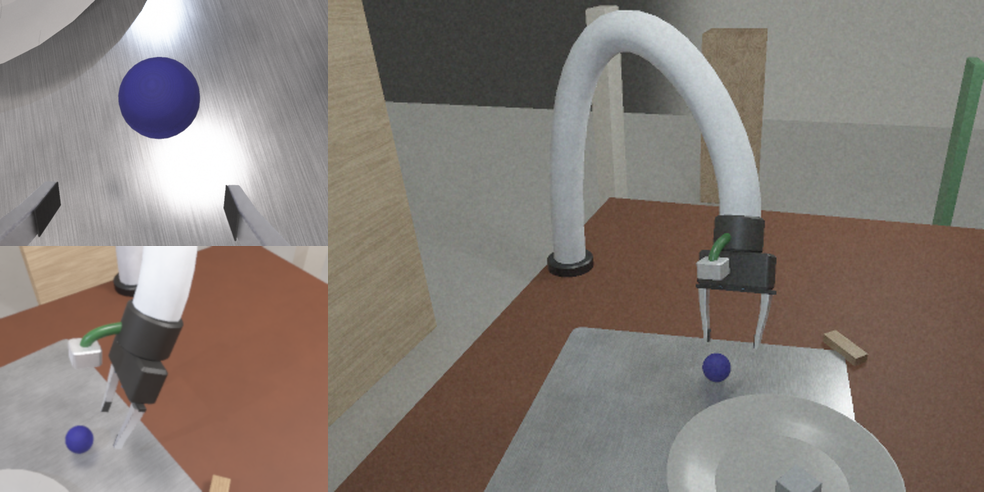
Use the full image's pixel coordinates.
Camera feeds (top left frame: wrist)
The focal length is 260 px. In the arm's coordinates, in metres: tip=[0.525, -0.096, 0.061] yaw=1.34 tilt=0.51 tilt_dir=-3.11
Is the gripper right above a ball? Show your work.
Ball: pixel (159, 98)
Where the gripper would land: (154, 190)
Offset right in the image ≈ 0.008 m
Offset up in the image ≈ 0.040 m
Image right, in the arm's axes = (cos(yaw), sin(yaw)) = (cos(1.34), sin(1.34)) = (0.229, 0.973)
Image up, in the arm's axes = (-sin(yaw), cos(yaw)) = (-0.973, 0.229)
Move = offset right × image right + offset up × image up = 0.008 × (0.229, 0.973) + 0.040 × (-0.973, 0.229) = (-0.037, 0.017) m
New position = tip + move = (0.525, -0.096) + (-0.037, 0.017) = (0.488, -0.079) m
Length of the move = √((-0.037)² + 0.017²) = 0.041 m
Lined up (within 0.02 m)? 0.041 ≥ 0.02, so no
